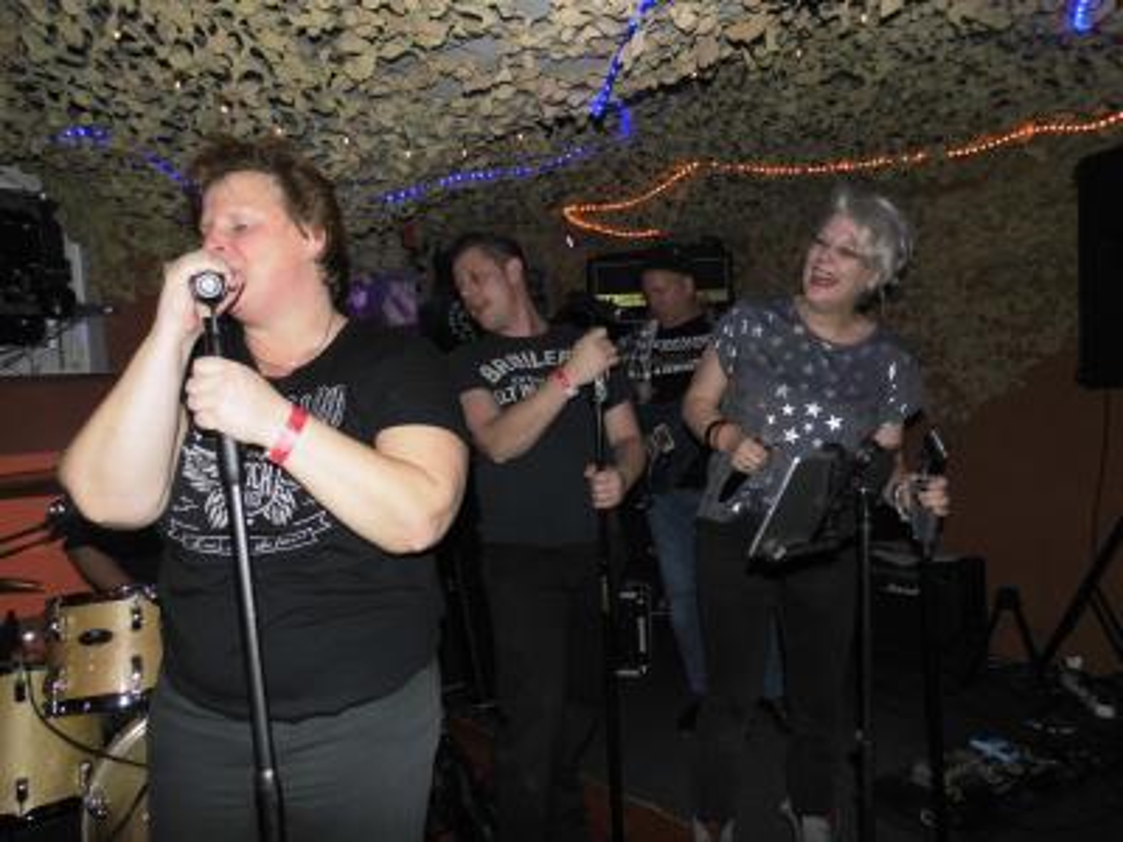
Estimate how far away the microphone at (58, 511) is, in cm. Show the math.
Edges: (58, 496), (58, 531)
Actual size parallel to the image plane ≈ 9.1 cm
Size in pixels = 531 - 496 = 35 px
Focal length ≈ 810 px
Distance = focal length · actual size / size in pixels = 810 · 9.1 / 35 = 210.6 cm
